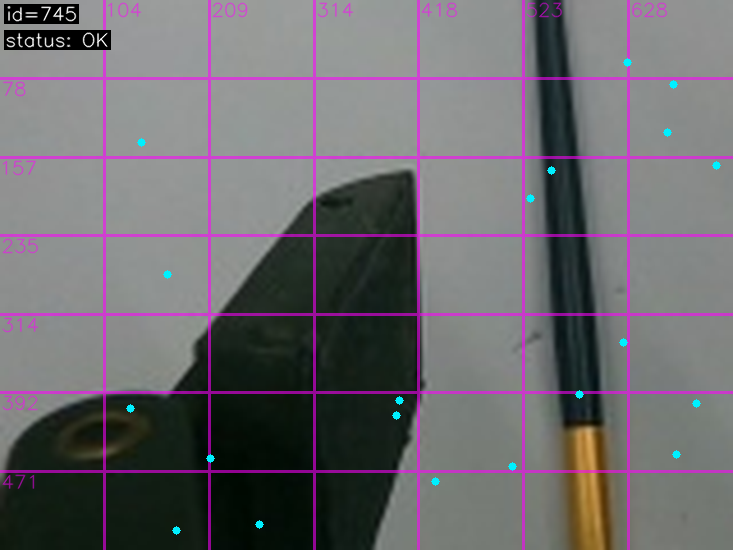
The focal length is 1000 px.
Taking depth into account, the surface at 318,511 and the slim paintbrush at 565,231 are 0.12 m apart.
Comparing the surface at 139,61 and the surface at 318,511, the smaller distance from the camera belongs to the surface at 318,511.
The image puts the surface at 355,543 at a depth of 0.08 m.
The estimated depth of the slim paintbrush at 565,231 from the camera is 0.18 m.
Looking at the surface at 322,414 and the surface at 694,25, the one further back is the surface at 694,25.
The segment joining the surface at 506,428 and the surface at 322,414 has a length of 0.11 m.
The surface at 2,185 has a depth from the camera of 0.20 m.
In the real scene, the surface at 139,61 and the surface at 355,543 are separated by 0.15 m, point to point.
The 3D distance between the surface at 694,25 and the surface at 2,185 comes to 0.14 m.
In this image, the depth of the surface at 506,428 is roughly 0.18 m.
